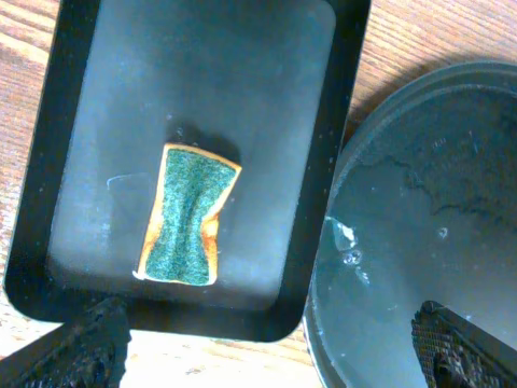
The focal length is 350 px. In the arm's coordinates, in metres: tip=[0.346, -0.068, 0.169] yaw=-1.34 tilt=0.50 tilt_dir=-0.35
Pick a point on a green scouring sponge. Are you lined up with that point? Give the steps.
Green scouring sponge: pixel (198, 176)
Where the gripper would land: (206, 234)
Error right in the image ≈ -0.005 m
Error up in the image ≈ 0.039 m
Image right, in the arm's axes = (cos(yaw), sin(yaw)) = (cos(-1.34), sin(-1.34)) = (0.229, -0.973)
Image up, in the arm's axes = (-sin(yaw), cos(yaw)) = (0.973, 0.229)
Move = error right · image right + error up · image up = -0.005 · (0.229, -0.973) + 0.039 · (0.973, 0.229) = (0.037, 0.014) m
Target = tip + move = (0.346, -0.068) + (0.037, 0.014) = (0.383, -0.054) m
Length of the move = √(0.037² + 0.014²) = 0.040 m
Lined up (within 0.02 m)? 0.040 ≥ 0.02, so no
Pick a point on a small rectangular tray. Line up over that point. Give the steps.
Small rectangular tray: pixel (220, 75)
Where the gripper would land: (206, 234)
Error right in the image ≈ 0.013 m
Error up in the image ≈ 0.115 m
Image right, in the arm's axes = (cos(yaw), sin(yaw)) = (cos(-1.34), sin(-1.34)) = (0.229, -0.973)
Image up, in the arm's axes = (-sin(yaw), cos(yaw)) = (0.973, 0.229)
Move = error right · image right + error up · image up = 0.013 · (0.229, -0.973) + 0.115 · (0.973, 0.229) = (0.115, 0.014) m
Target = tip + move = (0.346, -0.068) + (0.115, 0.014) = (0.461, -0.054) m
Length of the move = √(0.115² + 0.014²) = 0.116 m
Lined up already (within 0.02 m)? 0.116 ≥ 0.02, so no
